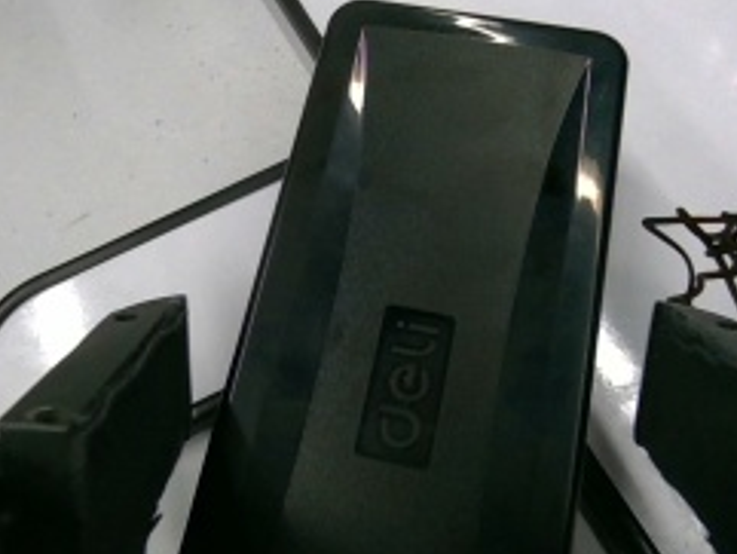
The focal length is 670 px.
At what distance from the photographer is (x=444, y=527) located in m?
0.083

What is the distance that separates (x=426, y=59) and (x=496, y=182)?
2.4cm

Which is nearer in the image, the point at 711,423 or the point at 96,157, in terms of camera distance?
the point at 711,423

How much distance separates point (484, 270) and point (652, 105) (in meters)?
0.074

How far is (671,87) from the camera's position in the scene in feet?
0.474

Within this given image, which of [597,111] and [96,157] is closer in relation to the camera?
[597,111]

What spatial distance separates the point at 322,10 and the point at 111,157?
0.198 ft

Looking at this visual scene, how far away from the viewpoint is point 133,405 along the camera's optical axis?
72 millimetres

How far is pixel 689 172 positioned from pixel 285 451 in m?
0.100

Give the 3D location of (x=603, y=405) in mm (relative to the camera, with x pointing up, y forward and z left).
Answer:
(-22, 117, -41)

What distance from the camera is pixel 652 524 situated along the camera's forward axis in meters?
0.109

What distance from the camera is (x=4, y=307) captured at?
0.423ft

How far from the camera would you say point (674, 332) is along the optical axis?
8.3 centimetres

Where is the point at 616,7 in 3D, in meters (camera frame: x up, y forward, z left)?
(0.062, 0.154, -0.057)

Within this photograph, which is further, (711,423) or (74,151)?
(74,151)

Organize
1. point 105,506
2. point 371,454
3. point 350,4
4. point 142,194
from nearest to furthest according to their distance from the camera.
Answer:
point 105,506, point 371,454, point 350,4, point 142,194

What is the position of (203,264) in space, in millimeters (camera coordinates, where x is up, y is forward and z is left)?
(2, 131, 33)

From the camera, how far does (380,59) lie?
108 millimetres

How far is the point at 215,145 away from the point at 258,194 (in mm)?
18

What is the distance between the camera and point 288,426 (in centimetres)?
8.8

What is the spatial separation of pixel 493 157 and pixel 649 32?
0.077 metres

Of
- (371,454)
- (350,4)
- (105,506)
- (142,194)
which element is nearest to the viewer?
(105,506)

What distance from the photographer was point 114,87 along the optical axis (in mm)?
154
